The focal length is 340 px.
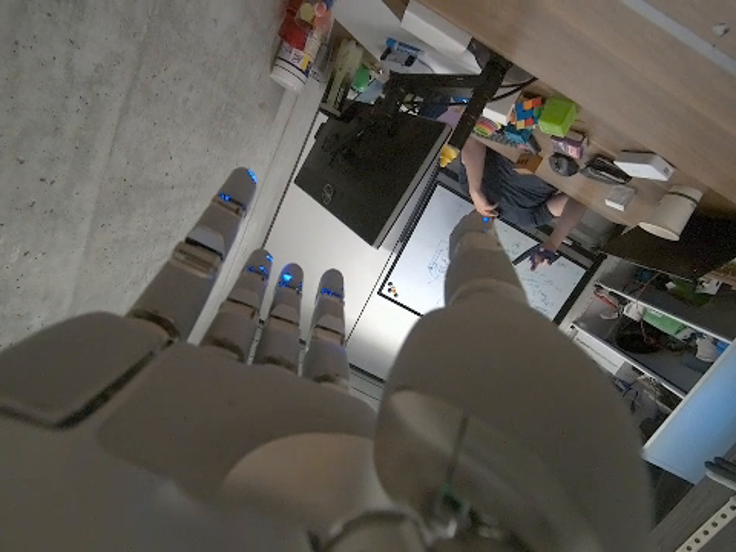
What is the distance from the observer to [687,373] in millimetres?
1902

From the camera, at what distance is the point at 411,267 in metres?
2.295

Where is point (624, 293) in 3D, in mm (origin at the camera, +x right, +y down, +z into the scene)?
(1507, 100, 2151)

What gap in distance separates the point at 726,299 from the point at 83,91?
107.04 inches

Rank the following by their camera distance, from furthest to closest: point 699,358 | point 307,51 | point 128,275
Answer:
point 699,358, point 307,51, point 128,275

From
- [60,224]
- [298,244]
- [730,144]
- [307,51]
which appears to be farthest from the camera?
[298,244]

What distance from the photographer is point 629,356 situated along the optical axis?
6.856 ft

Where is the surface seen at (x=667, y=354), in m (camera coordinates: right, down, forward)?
(1.662, 0.412, 2.044)

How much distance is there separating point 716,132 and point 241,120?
102.1 centimetres

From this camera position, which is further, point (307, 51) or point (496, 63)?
point (307, 51)

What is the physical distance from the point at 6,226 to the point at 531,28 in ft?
2.526

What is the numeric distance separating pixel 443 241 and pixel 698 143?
5.274 feet

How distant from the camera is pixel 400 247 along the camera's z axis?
226.8cm

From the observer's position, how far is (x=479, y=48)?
757 millimetres

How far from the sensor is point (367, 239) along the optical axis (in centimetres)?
101.1

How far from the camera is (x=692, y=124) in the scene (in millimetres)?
594

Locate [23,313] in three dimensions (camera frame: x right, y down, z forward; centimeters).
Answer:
(-50.4, 5.1, 45.4)

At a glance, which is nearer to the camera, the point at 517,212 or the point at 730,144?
the point at 730,144

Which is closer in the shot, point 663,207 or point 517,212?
point 663,207

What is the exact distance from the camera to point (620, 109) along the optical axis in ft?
2.134

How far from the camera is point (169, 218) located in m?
0.790

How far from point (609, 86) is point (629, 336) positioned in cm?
204.9

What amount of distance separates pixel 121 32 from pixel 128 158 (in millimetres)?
180
